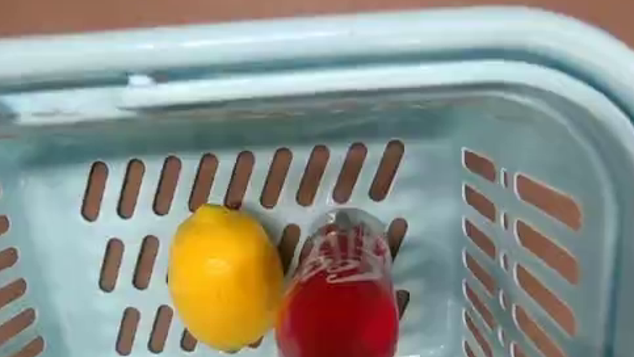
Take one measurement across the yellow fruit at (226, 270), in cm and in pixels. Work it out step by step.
Actual span: about 7.9 cm
Opposite edges: (215, 350), (235, 211)
Apparent span = sqrt((235 - 215)^2 + (350 - 211)^2) = 140 px
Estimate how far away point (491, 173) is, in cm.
23.6
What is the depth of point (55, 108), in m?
0.128
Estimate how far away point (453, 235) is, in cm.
30.7
